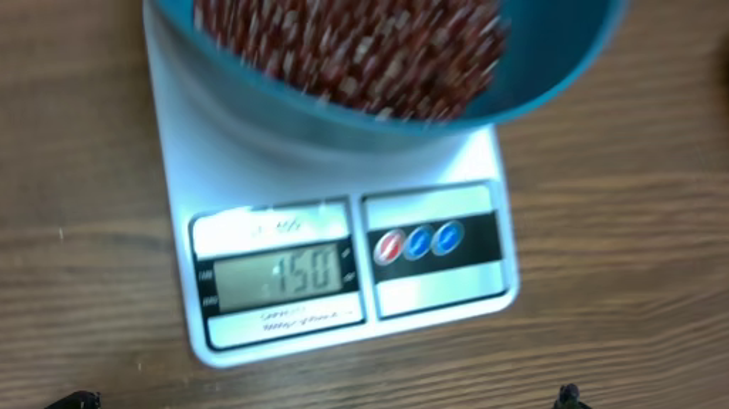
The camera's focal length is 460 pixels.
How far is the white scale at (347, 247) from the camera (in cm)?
21.1
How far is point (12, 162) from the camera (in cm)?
19.4
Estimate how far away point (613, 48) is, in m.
0.277
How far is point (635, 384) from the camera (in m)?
0.246
